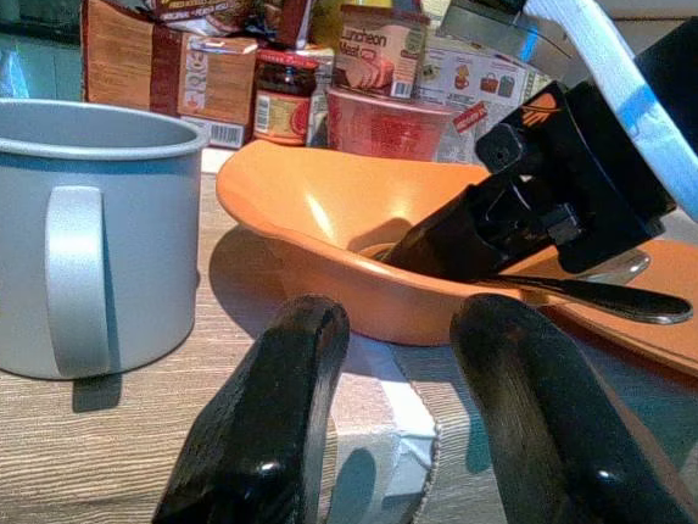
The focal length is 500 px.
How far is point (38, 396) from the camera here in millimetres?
156

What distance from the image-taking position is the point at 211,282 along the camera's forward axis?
23.3cm

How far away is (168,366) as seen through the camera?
178 mm

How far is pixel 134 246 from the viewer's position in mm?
148

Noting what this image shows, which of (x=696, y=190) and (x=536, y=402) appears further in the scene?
(x=696, y=190)

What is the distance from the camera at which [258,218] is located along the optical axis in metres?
0.187

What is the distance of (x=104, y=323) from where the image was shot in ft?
0.445

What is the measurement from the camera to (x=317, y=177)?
0.279m

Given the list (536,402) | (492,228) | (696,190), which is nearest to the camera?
(536,402)

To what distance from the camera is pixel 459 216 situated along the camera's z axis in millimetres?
175

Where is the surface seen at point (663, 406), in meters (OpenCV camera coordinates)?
(0.130, 0.060, 0.199)

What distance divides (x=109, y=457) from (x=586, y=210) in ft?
0.507

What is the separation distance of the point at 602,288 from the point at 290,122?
387 millimetres

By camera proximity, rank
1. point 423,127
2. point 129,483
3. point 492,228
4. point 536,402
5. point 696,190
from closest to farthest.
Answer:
1. point 536,402
2. point 696,190
3. point 129,483
4. point 492,228
5. point 423,127

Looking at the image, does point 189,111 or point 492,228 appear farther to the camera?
point 189,111

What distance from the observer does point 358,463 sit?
0.550 ft

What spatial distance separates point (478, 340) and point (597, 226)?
2.90 inches

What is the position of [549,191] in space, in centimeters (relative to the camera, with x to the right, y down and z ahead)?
(6.1, -2.1, 14.8)

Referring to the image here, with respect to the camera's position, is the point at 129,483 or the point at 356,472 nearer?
the point at 129,483

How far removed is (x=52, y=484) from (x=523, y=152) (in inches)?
6.23

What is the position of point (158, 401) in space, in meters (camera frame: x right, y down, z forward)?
(-0.062, 0.046, 0.163)

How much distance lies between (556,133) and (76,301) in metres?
0.137

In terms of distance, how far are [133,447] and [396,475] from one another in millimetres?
89
